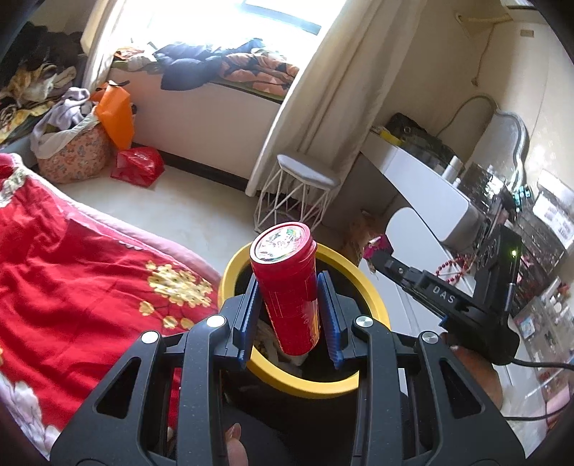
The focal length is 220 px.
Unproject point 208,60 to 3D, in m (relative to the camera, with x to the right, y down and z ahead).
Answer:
(-0.454, -0.975, 0.943)

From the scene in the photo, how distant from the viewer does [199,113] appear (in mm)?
1187

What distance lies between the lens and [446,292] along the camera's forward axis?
0.452 ft

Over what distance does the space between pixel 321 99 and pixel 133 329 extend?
124.2 centimetres

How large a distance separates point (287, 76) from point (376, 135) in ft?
2.004

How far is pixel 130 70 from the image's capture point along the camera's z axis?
36.69 inches

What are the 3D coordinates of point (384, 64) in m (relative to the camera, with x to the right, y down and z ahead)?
(0.548, -0.917, 0.890)

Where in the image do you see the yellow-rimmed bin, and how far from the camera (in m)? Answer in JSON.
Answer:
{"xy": [370, 287], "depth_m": 0.372}

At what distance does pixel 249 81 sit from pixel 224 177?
2.199 feet

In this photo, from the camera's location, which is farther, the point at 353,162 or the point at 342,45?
the point at 353,162

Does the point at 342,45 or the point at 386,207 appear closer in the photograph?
the point at 342,45

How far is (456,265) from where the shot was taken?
43.2 centimetres

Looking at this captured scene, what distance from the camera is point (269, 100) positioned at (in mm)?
1146

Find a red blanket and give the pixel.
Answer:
(72, 269)

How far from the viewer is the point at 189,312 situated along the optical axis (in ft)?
0.765

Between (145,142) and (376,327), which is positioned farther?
(145,142)

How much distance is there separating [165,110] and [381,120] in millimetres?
1389

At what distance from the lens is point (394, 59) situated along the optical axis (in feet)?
2.824

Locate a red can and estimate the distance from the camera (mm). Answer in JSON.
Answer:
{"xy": [287, 287], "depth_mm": 98}

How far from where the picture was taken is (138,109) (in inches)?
43.93
